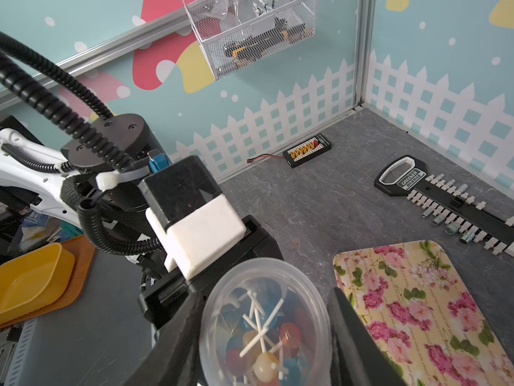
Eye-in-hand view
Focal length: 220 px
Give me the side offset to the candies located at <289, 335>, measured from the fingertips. The sideways correction needed to align the end effector with the candies located at <289, 335> is 0.012 metres right.
